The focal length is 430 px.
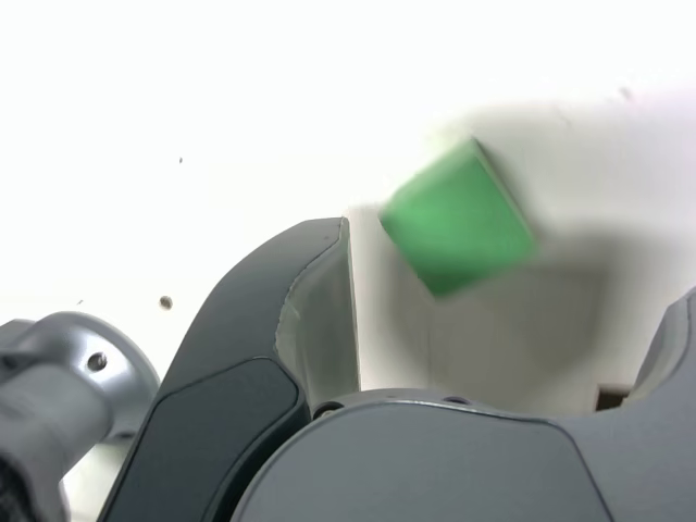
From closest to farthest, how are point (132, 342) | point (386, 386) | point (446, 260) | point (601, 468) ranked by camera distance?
point (601, 468) → point (446, 260) → point (386, 386) → point (132, 342)

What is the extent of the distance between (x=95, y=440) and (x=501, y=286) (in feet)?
0.845

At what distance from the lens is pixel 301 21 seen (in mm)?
169

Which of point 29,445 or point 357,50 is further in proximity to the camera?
point 29,445

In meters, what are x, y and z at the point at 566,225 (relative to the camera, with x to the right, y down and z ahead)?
(0.091, -0.015, 0.174)

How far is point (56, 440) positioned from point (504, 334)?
247mm

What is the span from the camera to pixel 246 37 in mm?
177

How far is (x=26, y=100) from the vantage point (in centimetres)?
21.8

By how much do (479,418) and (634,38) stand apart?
0.505ft

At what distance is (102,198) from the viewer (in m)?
0.230

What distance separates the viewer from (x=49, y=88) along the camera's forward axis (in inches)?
8.32

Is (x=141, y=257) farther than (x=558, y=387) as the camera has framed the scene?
Yes

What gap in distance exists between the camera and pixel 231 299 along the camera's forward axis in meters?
0.088

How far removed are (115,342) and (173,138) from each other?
138mm

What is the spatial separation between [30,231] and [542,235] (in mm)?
283

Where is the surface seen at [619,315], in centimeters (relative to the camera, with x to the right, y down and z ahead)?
(12.0, 2.4, 18.4)

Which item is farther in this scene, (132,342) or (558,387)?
(132,342)

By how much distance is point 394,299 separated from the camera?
20.9cm

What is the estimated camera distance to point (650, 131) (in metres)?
0.154

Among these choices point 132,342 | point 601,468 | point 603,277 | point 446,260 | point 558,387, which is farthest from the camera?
point 132,342

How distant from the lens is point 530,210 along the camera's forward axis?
17.6cm

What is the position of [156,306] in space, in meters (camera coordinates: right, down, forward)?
(-0.112, 0.026, 0.251)

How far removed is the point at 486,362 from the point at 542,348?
0.027 m
